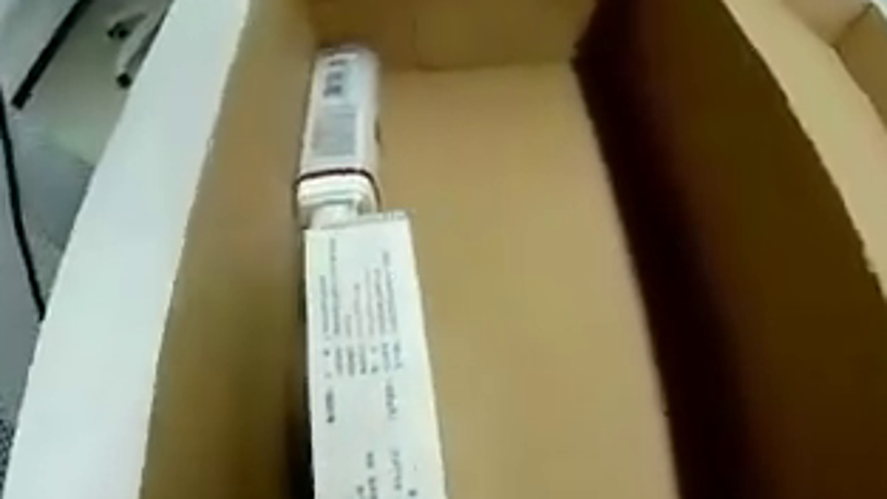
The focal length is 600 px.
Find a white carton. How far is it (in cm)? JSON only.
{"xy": [375, 432], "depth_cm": 12.2}
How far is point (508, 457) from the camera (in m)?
0.180
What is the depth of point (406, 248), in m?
0.145
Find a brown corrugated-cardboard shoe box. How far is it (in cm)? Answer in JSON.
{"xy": [760, 389], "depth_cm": 14.9}
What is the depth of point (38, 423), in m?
0.208
